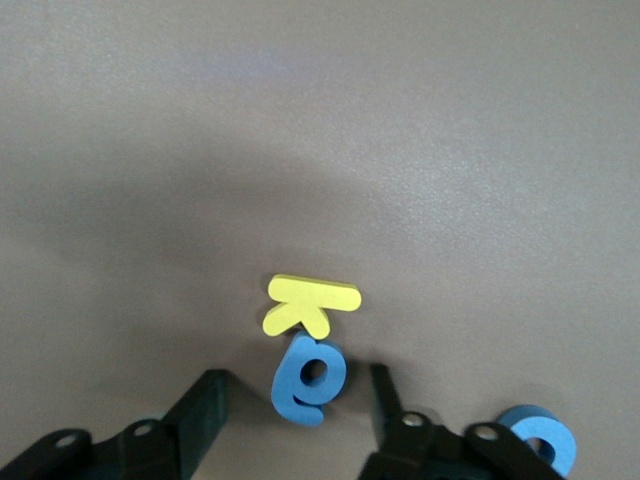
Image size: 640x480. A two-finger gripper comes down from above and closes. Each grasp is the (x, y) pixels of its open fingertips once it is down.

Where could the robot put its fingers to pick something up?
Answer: [[267, 436], [355, 246]]

